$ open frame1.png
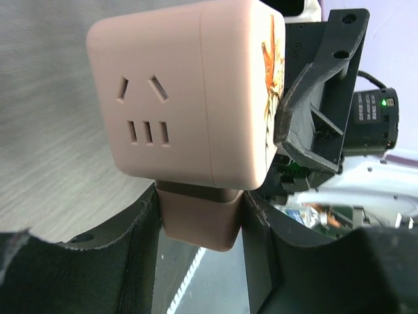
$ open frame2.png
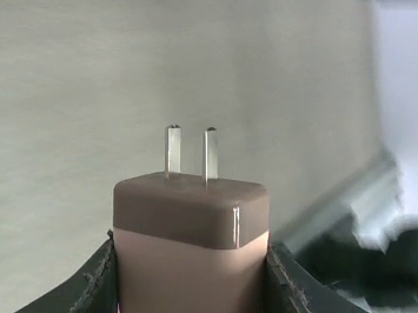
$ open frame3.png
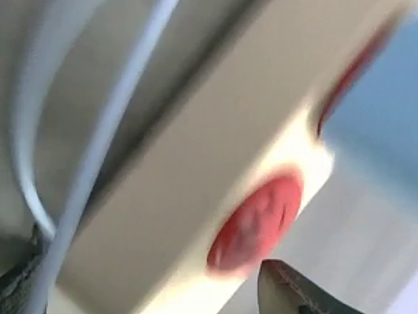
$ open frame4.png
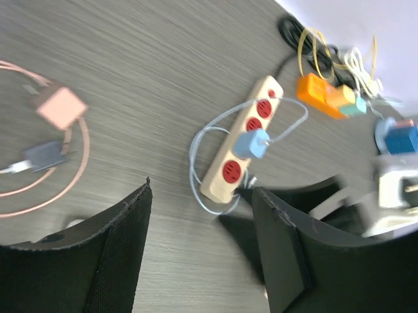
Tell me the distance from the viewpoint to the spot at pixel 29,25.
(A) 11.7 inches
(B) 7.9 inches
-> (A)
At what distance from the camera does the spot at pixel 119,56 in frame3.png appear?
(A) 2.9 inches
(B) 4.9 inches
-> (B)
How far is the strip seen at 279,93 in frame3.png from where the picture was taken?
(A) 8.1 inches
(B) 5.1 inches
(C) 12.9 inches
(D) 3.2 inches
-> (B)
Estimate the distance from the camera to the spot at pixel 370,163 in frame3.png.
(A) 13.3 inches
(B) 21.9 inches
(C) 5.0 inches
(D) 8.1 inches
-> (C)
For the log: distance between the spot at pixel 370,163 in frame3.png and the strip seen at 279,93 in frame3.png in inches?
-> 1.0 inches
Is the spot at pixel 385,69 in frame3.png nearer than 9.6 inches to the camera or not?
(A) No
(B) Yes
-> (B)
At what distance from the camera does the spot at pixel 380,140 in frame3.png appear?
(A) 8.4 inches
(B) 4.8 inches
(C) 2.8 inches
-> (B)
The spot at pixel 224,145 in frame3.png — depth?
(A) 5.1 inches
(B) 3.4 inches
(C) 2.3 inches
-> (A)
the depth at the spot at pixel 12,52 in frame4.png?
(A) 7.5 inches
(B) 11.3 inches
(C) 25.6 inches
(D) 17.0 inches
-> (B)
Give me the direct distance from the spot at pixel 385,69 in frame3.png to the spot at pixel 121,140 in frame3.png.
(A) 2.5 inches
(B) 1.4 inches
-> (A)
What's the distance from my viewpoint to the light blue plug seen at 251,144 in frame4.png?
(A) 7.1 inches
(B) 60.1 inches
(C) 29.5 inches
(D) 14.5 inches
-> (D)
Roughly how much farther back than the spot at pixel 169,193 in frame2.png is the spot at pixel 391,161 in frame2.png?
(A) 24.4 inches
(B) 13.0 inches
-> (A)
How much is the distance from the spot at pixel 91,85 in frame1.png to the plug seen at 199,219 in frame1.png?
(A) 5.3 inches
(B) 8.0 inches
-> (B)
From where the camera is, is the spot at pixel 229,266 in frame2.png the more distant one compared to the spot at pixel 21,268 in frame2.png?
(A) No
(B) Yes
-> (A)
